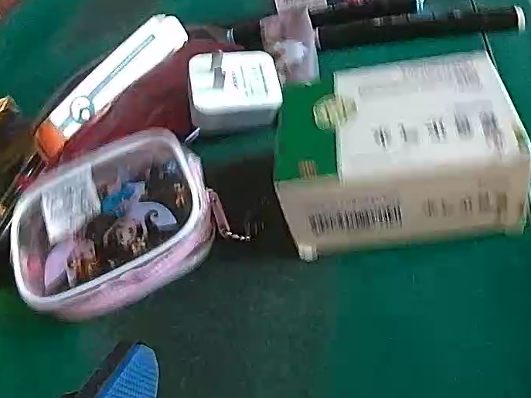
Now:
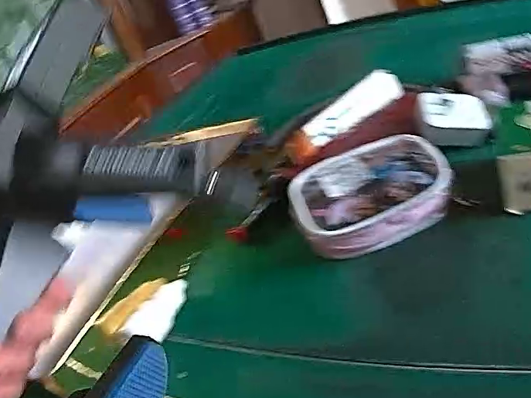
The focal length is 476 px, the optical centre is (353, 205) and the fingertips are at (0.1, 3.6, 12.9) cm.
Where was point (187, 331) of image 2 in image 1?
out of view
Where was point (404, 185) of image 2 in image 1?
[139, 226]
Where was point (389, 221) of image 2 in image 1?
[119, 281]
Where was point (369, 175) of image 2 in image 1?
[98, 206]
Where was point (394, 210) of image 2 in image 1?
[125, 267]
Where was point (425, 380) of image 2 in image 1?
out of view
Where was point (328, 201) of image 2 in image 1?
[48, 246]
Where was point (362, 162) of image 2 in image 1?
[94, 181]
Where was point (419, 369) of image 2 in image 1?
out of view
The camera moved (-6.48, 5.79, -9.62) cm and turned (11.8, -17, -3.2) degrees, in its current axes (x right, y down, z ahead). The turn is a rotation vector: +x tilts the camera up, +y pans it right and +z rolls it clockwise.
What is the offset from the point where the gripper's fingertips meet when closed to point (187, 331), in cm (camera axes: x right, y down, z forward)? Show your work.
Match in image 1: out of view, so can't triangulate
Depth by eye ≈ 30.2 cm
Right of the camera ≈ -11.3 cm
Down from the camera ≈ 8.6 cm
Offset = (right, down, depth) - fingertips = (-11.3, 8.6, 30.2) - (0.1, 3.6, 12.9) = (-11.4, 5.0, 17.3) cm
Between the fingers? no
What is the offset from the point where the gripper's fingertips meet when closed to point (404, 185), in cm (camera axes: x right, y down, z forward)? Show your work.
Match in image 1: (139, 226)
Lens distortion: large, but it mostly cancels out here
With the camera's turn undone = (139, 226) rotated by (-11.8, 17, 3.2) degrees = (286, 314)
Shift in y = 314 - 185 = 129 px
Pixels from centre = 314 - 205 = 109 px
Depth = (focal length · move down - pixels from centre · move ahead) / shift = (476 · 5.79 - 109 · (-9.62)) / 129 = (2756.04 - (-1048.58)) / 129 = 3804.62 / 129 = 29.5 cm
Right of the camera = (x - centre x) · depth / focal length = (404 - 353) · 29.5 / 476 = 3.2 cm
Down from the camera = (y - centre y) · depth / focal length = (185 - 205) · 29.5 / 476 = -1.2 cm
Offset = (right, down, depth) - fingertips = (3.2, -1.2, 29.5) - (0.1, 3.6, 12.9) = (3.1, -4.8, 16.6) cm
Between the fingers? no
